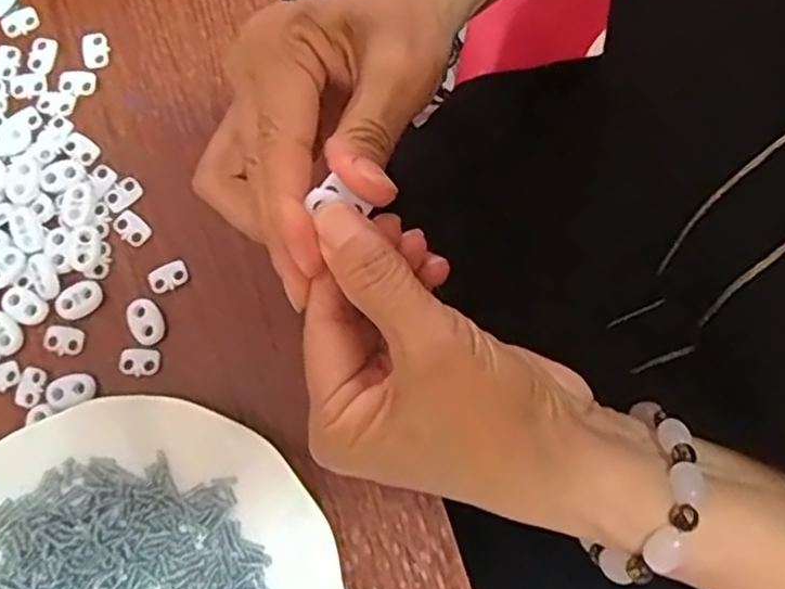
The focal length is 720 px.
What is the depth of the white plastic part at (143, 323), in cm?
35.1
